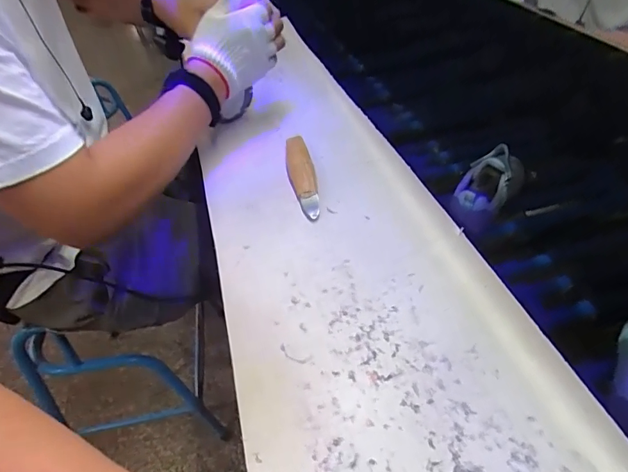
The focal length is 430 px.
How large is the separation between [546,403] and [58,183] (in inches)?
18.51

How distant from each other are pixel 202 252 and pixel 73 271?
26.0 cm

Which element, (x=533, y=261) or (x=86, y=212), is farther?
(x=533, y=261)

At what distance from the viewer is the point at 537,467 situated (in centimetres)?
30.6

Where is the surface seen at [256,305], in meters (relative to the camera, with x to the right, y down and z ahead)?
(-0.057, 0.069, 0.431)

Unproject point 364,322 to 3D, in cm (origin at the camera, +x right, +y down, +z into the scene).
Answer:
(4.8, 8.1, 40.6)

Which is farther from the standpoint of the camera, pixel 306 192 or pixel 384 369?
pixel 306 192

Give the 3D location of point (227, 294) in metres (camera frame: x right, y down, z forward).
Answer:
(-0.090, 0.060, 0.446)

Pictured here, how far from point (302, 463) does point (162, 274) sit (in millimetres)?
635

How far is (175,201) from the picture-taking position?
0.769 m

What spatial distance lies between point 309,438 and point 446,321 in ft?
0.530

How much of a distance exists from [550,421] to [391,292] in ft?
0.539

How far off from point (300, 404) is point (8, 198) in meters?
0.321

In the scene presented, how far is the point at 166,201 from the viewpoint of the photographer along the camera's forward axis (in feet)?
2.501

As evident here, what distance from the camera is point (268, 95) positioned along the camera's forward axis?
0.737 metres

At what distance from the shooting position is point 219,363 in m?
1.214

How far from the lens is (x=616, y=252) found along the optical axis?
0.542 metres

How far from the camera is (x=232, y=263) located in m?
0.473

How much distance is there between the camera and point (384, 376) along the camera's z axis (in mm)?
362

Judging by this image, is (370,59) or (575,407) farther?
(370,59)

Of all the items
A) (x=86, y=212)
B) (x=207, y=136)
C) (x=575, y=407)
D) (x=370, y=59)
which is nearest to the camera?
(x=575, y=407)

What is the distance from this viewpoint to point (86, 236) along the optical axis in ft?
1.500

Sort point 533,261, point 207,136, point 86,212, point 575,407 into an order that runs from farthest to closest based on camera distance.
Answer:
point 207,136 > point 533,261 > point 86,212 > point 575,407
